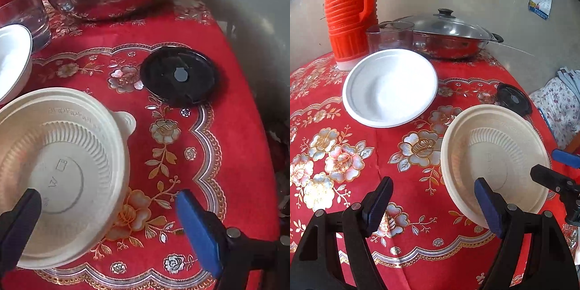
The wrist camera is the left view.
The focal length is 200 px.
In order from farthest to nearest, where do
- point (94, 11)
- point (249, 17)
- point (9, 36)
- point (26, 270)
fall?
point (249, 17)
point (94, 11)
point (9, 36)
point (26, 270)

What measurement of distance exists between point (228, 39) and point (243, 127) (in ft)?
1.70

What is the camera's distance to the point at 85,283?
131 millimetres

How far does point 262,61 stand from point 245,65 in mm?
70

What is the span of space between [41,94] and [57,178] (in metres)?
0.08

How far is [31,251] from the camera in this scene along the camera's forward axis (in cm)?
11.5

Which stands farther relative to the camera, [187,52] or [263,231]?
[187,52]

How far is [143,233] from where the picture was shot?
14.9cm

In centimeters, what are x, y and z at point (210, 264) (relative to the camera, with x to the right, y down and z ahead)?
(3.0, 5.0, 7.2)

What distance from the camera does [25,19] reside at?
0.699ft

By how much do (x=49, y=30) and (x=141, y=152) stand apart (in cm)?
26.4

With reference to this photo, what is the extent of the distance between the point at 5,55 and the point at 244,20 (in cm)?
62.9

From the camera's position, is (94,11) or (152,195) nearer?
(152,195)

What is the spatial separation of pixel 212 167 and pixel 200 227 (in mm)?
90

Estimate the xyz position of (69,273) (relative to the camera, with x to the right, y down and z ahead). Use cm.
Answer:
(-5.6, 10.6, 13.5)

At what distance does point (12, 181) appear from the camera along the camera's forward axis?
0.545 feet

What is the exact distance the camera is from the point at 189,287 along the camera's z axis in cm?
12.7

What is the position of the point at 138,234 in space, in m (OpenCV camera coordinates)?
(-0.003, 0.070, 0.149)

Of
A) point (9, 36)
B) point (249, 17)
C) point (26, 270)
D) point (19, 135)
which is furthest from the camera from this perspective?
point (249, 17)

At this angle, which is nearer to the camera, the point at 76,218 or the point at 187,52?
the point at 76,218

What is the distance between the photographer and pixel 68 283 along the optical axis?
0.426ft

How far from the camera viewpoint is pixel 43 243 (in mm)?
139

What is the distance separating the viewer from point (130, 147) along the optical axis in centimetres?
18.3
